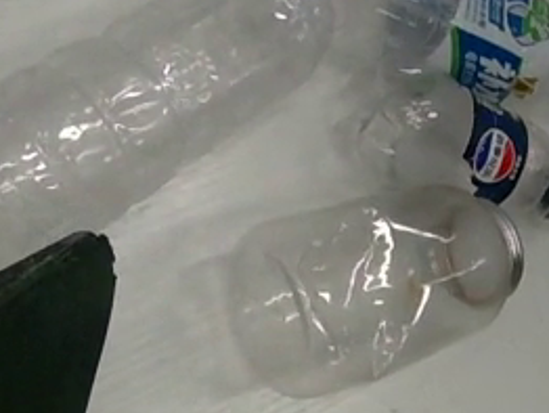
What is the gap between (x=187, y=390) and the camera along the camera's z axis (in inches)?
13.52

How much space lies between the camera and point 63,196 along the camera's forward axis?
304 millimetres

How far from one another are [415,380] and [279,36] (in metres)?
0.179

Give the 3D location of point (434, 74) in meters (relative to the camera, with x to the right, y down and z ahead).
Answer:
(0.079, -0.065, 0.394)

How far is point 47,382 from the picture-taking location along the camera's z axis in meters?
0.125

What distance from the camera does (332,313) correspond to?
0.323m

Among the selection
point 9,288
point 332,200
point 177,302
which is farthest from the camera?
point 332,200

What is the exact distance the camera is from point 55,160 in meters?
0.299

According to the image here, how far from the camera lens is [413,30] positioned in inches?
15.24

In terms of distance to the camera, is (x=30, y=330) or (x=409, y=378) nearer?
(x=30, y=330)

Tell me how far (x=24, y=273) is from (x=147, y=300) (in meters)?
0.222

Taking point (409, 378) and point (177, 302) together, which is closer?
point (177, 302)

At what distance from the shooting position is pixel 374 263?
33.6cm

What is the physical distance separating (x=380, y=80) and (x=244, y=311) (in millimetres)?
129

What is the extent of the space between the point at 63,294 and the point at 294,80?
273 millimetres

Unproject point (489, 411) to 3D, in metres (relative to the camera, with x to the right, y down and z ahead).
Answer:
(0.112, 0.106, 0.423)

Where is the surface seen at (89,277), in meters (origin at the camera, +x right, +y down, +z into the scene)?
(-0.030, 0.012, 0.142)

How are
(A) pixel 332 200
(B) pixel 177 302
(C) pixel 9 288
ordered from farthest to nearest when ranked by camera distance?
(A) pixel 332 200 > (B) pixel 177 302 > (C) pixel 9 288

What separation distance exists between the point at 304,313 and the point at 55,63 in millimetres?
135

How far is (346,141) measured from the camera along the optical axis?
412mm

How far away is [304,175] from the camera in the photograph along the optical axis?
1.297 feet

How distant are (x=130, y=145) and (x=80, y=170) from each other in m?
0.023

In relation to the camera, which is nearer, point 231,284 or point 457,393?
point 231,284
